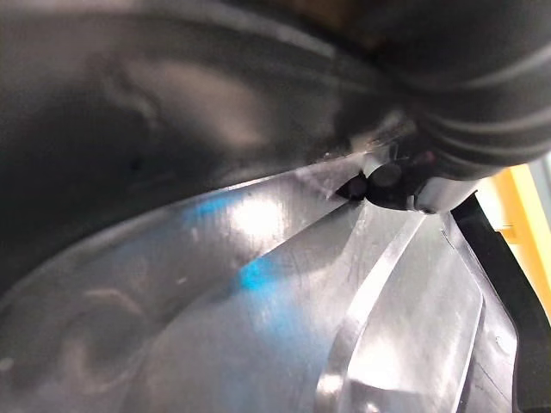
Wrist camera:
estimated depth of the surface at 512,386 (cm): 15
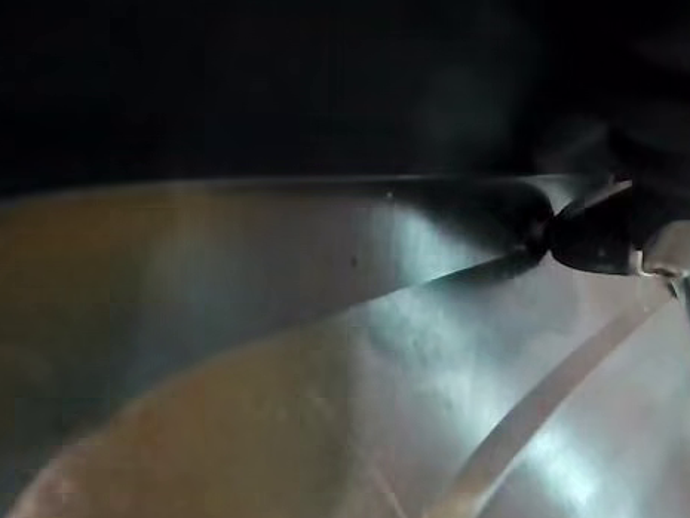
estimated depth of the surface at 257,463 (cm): 6
